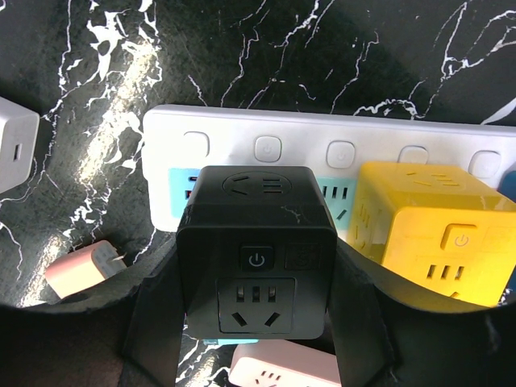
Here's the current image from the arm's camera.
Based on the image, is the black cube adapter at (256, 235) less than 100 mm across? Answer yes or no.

yes

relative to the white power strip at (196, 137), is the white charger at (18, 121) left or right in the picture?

left

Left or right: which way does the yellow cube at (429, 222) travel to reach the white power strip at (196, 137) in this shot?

left

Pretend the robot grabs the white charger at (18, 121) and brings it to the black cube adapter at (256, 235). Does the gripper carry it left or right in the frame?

right

